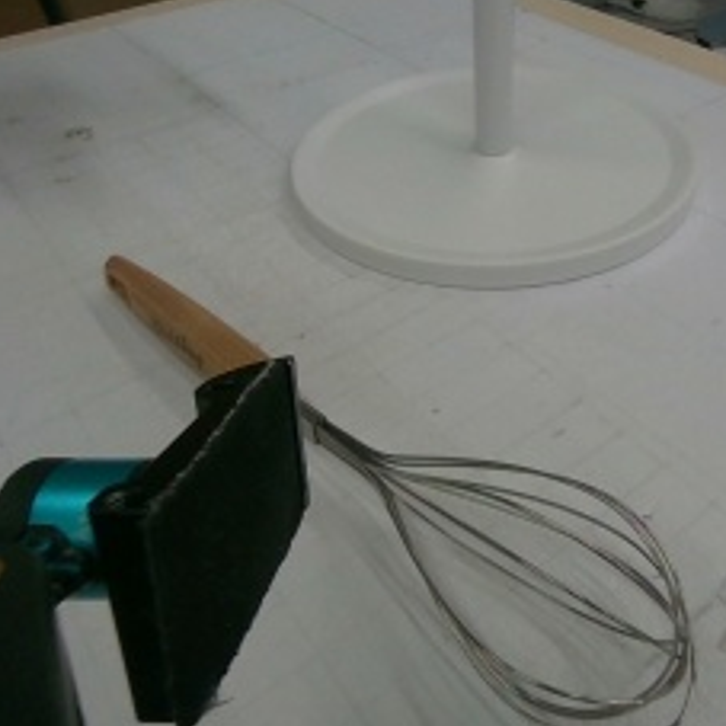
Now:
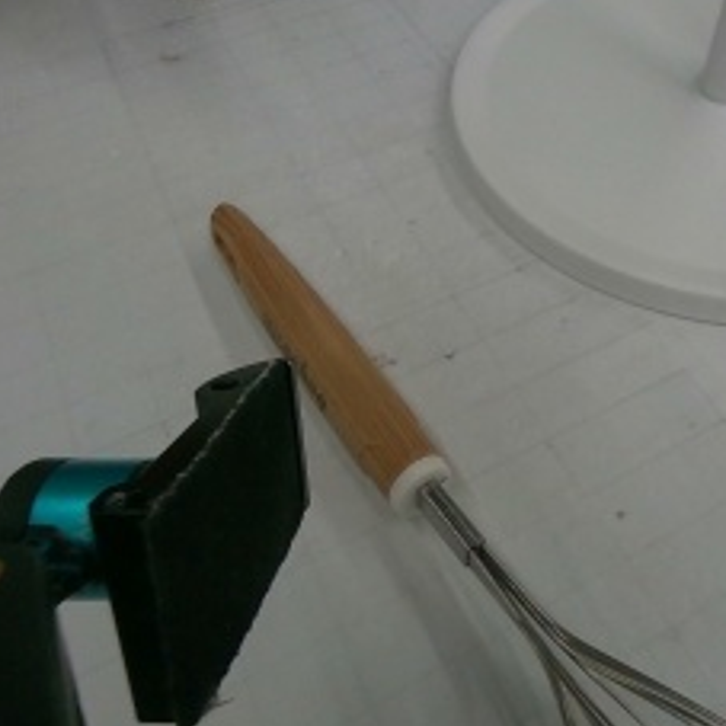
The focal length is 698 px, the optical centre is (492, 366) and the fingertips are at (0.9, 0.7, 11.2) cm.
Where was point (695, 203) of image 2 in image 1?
[478, 215]
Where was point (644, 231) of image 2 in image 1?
[441, 236]
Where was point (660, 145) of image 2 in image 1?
[450, 185]
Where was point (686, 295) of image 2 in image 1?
[473, 270]
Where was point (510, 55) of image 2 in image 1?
[334, 145]
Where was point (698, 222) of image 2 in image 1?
[480, 226]
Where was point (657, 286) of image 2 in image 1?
[452, 267]
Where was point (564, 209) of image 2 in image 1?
[380, 231]
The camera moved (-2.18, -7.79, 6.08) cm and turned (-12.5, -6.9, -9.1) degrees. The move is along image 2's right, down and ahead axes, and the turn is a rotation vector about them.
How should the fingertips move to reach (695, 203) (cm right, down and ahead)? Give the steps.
Match in image 1: (478, 215)
Lens distortion: small
With the camera's turn undone = (478, 215) rotated by (12.5, 6.9, 9.1) degrees = (603, 50)
Disparity in y = 50 − 203 = -153 px
Pixels from centre = 50 − 366 = -316 px
Depth = (focal length × move down − pixels from centre × move ahead) / disparity = (698 × (-7.79) − (-316) × 6.08) / (-153) = (-5437.42 − (-1921.28)) / (-153) = -3516.14 / (-153) = 23.0 cm
Right of the camera = (x − centre x) × depth / focal length = (695 − 492) × 23.0 / 698 = 6.7 cm
Down from the camera = (y − centre y) × depth / focal length = (203 − 366) × 23.0 / 698 = -5.4 cm
Offset = (right, down, depth) − fingertips = (6.7, -5.4, 23.0) − (0.9, 0.7, 11.2) = (5.8, -6.1, 11.8) cm
If I closed now, would that point be between the fingertips? no
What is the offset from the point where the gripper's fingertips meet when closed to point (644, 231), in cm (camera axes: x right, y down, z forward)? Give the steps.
Match in image 1: (441, 236)
Lens distortion: small
With the camera's turn undone = (441, 236) rotated by (12.5, 6.9, 9.1) degrees = (560, 69)
Disparity in y = 69 − 231 = -162 px
Pixels from centre = 69 − 366 = -297 px
Depth = (focal length × move down − pixels from centre × move ahead) / disparity = (698 × (-7.79) − (-297) × 6.08) / (-162) = (-5437.42 − (-1805.76)) / (-162) = -3631.66 / (-162) = 22.4 cm
Right of the camera = (x − centre x) × depth / focal length = (644 − 492) × 22.4 / 698 = 4.9 cm
Down from the camera = (y − centre y) × depth / focal length = (231 − 366) × 22.4 / 698 = -4.3 cm
Offset = (right, down, depth) − fingertips = (4.9, -4.3, 22.4) − (0.9, 0.7, 11.2) = (4.0, -5.0, 11.2) cm
If I closed now, would that point be between the fingertips? no
